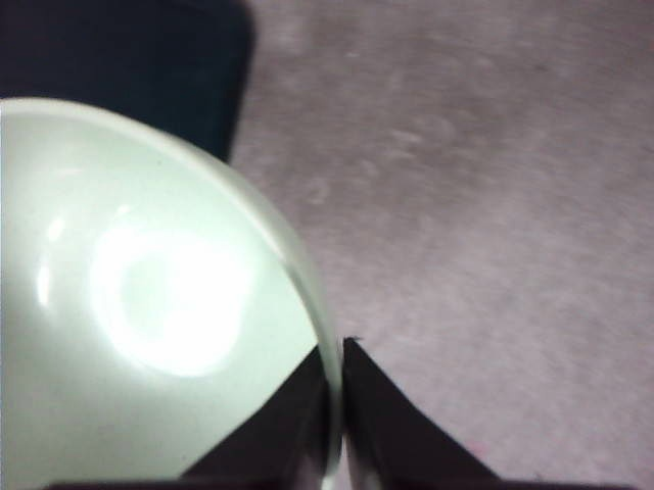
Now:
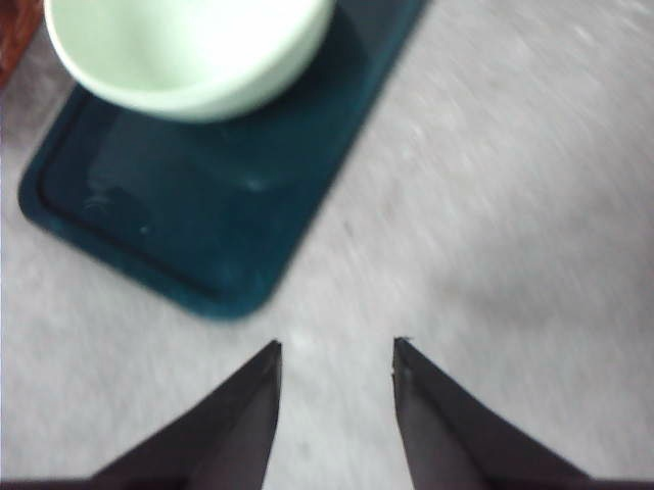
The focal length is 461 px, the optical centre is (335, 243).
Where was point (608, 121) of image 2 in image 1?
[401, 254]
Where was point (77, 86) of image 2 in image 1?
out of view
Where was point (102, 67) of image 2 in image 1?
out of view
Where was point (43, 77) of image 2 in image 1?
out of view
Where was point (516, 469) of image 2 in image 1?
on the gripper
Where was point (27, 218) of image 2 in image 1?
out of view
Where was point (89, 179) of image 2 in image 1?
out of view
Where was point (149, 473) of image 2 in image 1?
on the gripper
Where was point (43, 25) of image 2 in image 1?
out of view
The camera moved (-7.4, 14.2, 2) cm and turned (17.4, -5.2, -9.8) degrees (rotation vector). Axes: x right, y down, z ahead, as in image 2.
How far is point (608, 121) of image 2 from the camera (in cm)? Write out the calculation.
Match in image 1: (401, 254)
Lens distortion: small
With the camera's turn undone = (401, 254) rotated by (-17.4, 5.2, 9.8) degrees = (434, 417)
Shift in y = 417 - 121 = 296 px
Pixels from centre = 417 - 243 = 174 px
Depth = (focal length * move down - pixels from centre * move ahead) / shift = (461 * 14.2 - 174 * 2) / 296 = (6546.2 - 348) / 296 = 6198.2 / 296 = 20.9 cm
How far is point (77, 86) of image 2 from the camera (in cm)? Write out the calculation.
Match in image 1: out of view, so can't triangulate
Estimated depth: about 26.6 cm
